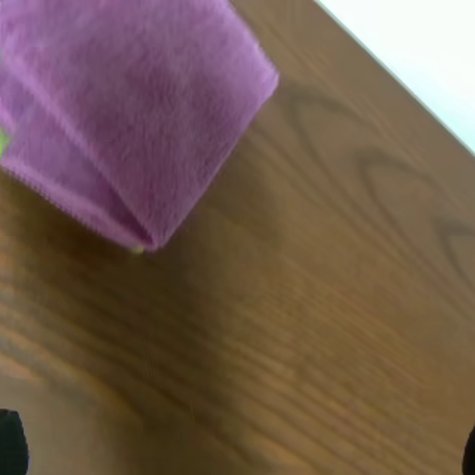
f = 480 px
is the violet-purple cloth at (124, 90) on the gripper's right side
no
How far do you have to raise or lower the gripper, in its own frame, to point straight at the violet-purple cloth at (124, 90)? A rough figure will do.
up by 5 centimeters
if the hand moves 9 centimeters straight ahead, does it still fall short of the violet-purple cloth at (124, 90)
yes
